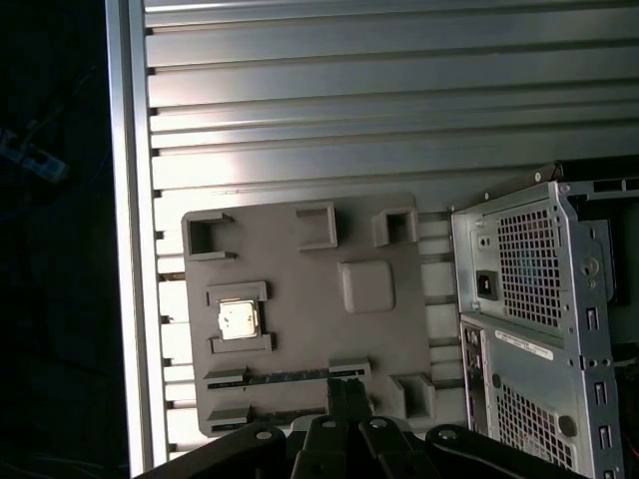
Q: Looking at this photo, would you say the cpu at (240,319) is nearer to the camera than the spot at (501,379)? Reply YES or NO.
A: NO
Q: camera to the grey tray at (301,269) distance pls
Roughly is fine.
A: ~37 centimeters
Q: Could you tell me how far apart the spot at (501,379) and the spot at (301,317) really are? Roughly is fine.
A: ~17 centimeters
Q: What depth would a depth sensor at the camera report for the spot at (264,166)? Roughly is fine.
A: ~38 centimeters
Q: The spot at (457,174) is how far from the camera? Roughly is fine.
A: ~38 centimeters
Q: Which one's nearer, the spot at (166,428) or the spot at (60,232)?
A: the spot at (166,428)
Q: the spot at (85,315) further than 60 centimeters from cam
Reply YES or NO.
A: YES
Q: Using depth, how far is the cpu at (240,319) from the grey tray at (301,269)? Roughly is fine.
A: ~7 centimeters
